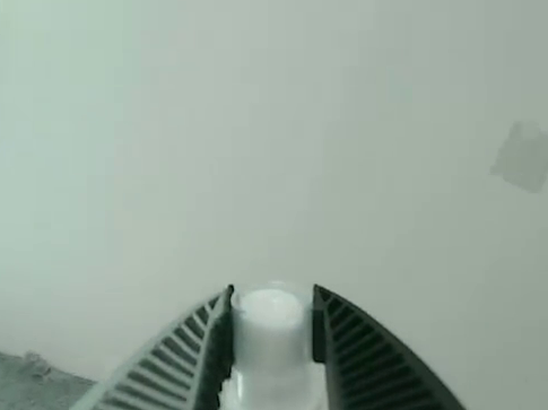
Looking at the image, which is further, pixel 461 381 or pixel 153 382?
pixel 461 381

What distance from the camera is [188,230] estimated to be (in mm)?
536

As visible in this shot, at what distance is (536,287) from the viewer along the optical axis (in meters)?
0.532

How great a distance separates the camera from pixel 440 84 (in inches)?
20.06

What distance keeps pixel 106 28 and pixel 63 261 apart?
23.9 cm

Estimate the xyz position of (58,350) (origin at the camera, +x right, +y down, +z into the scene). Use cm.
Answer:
(-22.8, 15.5, 55.4)

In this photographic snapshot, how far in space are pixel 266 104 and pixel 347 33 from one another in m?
0.107

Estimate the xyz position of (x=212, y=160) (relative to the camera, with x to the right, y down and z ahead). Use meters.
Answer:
(-0.062, -0.045, 0.526)

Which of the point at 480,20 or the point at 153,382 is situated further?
the point at 480,20

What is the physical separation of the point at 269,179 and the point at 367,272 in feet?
0.473

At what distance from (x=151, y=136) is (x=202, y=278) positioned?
156 millimetres

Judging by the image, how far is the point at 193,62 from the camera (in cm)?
51.5

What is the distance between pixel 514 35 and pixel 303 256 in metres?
0.309

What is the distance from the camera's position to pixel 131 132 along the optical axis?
0.525 metres

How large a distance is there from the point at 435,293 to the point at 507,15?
0.292 metres

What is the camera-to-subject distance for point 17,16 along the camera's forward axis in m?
0.514

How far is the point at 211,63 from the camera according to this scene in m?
0.515

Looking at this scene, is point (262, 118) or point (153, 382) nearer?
point (153, 382)

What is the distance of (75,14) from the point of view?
512 millimetres

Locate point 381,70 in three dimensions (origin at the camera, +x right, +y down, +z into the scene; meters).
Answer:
(0.108, -0.135, 0.510)

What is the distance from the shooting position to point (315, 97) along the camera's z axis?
20.30 inches
